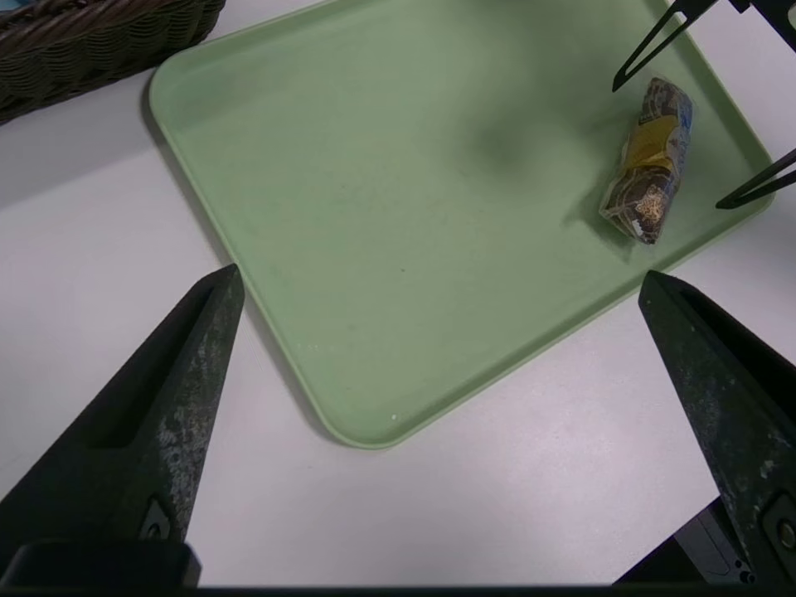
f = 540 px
Going straight from the white desk seen at (x=35, y=215) to the chocolate pack seen at (x=649, y=161) covers 37.5 centimeters.
To fit around the chocolate pack seen at (x=649, y=161), the fingers should spread 4.2 centimeters.
